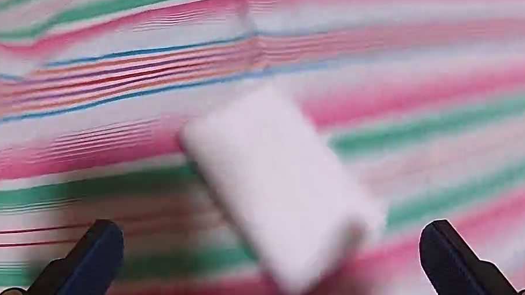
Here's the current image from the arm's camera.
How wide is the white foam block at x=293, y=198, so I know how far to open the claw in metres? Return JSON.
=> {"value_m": 0.058}
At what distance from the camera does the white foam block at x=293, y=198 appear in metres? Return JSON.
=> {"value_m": 0.161}
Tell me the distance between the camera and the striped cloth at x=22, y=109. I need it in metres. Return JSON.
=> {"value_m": 0.187}
